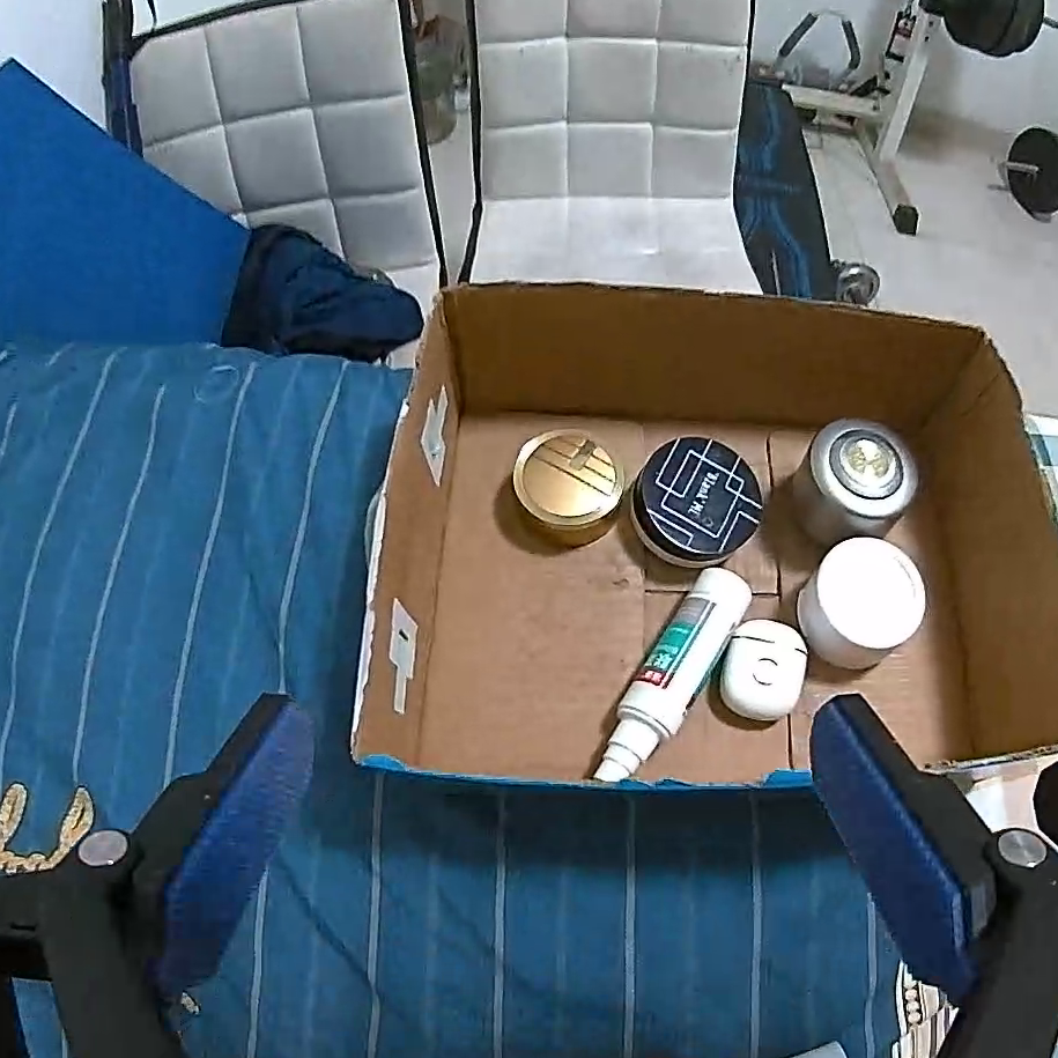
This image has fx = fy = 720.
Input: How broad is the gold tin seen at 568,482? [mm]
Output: 60
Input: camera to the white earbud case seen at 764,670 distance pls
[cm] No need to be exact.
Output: 35
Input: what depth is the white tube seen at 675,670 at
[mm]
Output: 347
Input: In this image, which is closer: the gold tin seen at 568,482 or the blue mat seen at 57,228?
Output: gold tin
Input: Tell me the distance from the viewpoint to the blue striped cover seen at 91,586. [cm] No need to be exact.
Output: 36
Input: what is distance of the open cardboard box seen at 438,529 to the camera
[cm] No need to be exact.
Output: 38
